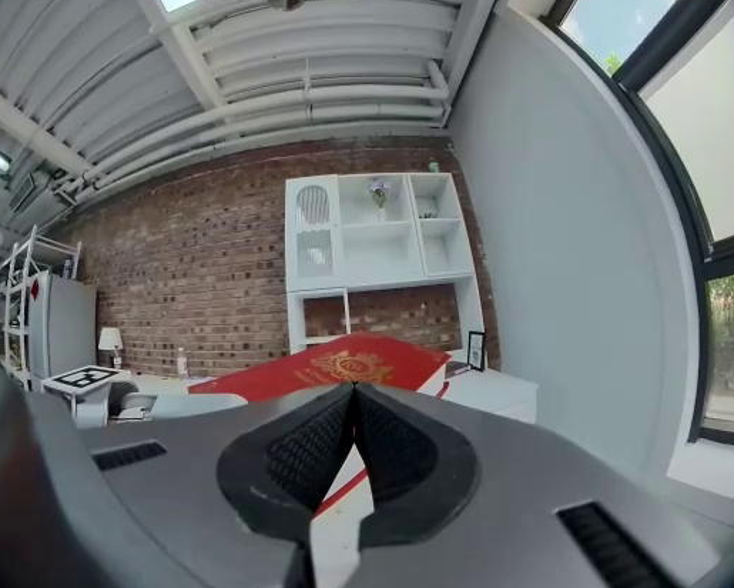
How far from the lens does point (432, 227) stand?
1.198 m

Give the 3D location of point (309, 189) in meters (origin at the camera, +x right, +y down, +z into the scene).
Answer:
(-0.314, -0.579, 1.081)

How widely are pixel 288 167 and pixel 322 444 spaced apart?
1788mm

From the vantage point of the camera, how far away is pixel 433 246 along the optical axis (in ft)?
4.419

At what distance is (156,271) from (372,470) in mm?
2060

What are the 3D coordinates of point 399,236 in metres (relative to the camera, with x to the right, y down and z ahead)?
(0.206, -0.356, 1.296)

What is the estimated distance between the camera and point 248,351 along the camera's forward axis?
4.189 ft

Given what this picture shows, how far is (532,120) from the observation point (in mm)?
773

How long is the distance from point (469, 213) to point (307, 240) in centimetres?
122.3

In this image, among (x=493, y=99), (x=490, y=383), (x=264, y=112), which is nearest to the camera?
(x=490, y=383)

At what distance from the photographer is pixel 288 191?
106.9 cm

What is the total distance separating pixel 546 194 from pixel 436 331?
39.68 inches

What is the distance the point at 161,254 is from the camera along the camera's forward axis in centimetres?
128.3

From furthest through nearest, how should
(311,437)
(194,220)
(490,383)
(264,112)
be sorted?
(194,220)
(264,112)
(490,383)
(311,437)

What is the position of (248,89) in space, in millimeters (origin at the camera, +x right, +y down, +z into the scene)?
(-930, -1617, 1130)

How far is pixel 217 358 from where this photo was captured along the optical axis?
1254mm

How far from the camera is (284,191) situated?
1.399 m

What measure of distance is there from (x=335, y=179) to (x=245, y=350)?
1.206 m

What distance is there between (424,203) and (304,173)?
2.991ft

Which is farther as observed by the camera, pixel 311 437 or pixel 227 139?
pixel 227 139

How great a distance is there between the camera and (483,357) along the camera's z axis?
101.7 centimetres

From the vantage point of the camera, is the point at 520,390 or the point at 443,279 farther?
the point at 443,279

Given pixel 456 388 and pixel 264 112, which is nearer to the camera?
pixel 456 388
